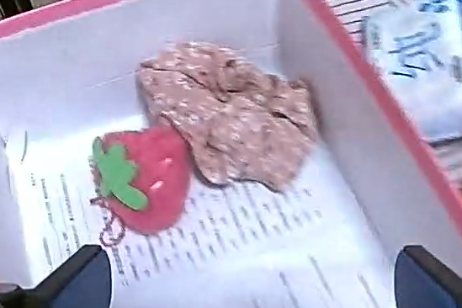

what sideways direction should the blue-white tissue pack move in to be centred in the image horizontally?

Left

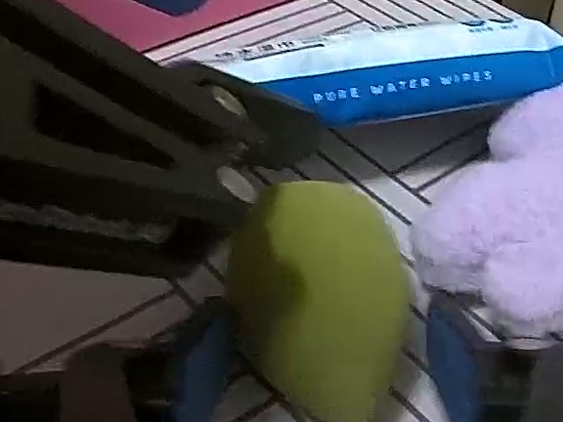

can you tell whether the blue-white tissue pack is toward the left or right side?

Right

